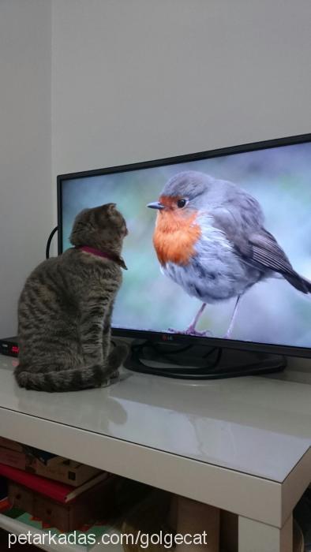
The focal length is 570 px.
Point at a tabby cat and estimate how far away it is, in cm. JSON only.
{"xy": [73, 309], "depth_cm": 105.8}
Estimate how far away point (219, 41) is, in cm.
126.1
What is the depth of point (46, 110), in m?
1.555
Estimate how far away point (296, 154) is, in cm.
103.0
